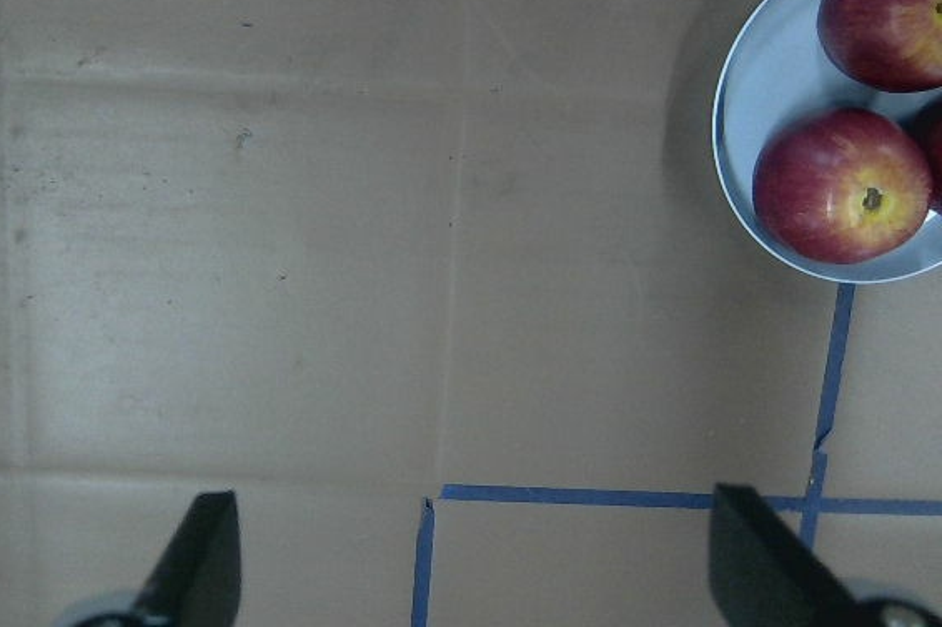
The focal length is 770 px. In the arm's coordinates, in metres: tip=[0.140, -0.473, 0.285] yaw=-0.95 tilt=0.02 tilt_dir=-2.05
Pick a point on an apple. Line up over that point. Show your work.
Apple: at (881, 7)
Where the gripper would land: (430, 273)
Gap right in the picture ~ 0.211 m
Gap up in the picture ~ 0.135 m
Picture right, in the arm's axes = (cos(yaw), sin(yaw)) = (cos(-0.95), sin(-0.95)) = (0.582, -0.813)
Picture up, in the arm's axes = (-sin(yaw), cos(yaw)) = (0.813, 0.582)
Move = gap right * picture right + gap up * picture up = 0.211 * (0.582, -0.813) + 0.135 * (0.813, 0.582) = (0.233, -0.093) m
New position = tip + move = (0.140, -0.473) + (0.233, -0.093) = (0.373, -0.566) m
Distance to move = sqrt(0.233**2 + (-0.093)**2) = 0.251 m
Lined up already (within 0.02 m)? 0.251 >= 0.02, so no
